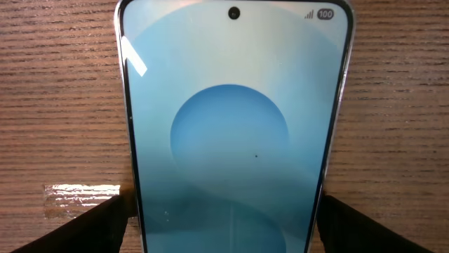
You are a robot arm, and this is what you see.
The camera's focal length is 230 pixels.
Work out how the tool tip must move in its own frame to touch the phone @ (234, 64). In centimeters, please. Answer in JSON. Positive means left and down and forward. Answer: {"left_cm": -0.4, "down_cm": -5.9, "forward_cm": 0.1}
